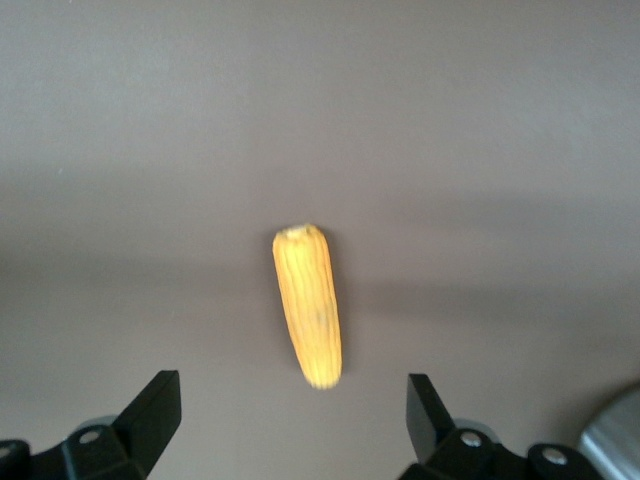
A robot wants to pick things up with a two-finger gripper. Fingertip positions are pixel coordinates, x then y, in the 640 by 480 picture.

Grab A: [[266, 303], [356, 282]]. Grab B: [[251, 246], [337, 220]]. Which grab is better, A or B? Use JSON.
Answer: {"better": "A", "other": "off_balance"}

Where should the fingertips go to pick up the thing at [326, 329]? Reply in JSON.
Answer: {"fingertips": [[277, 308], [348, 300]]}

